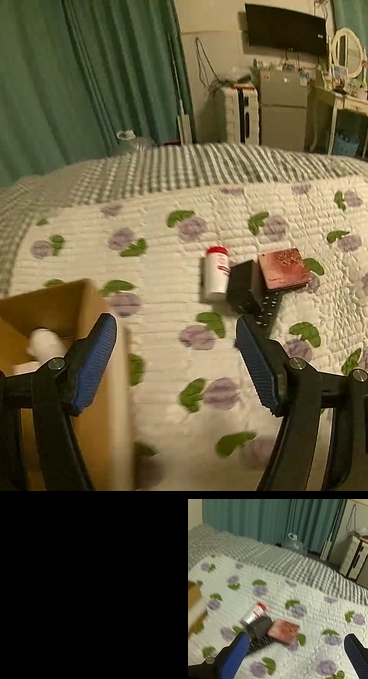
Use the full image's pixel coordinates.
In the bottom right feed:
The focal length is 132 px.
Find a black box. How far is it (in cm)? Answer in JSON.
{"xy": [261, 626], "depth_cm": 31.9}
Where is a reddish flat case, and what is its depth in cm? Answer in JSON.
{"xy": [284, 629], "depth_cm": 34.3}
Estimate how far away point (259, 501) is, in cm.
122.0
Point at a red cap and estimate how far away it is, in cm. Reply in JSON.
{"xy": [261, 606], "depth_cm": 37.1}
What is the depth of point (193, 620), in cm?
26.4
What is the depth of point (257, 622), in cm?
32.3
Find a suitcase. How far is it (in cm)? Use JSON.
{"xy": [355, 556], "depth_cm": 154.9}
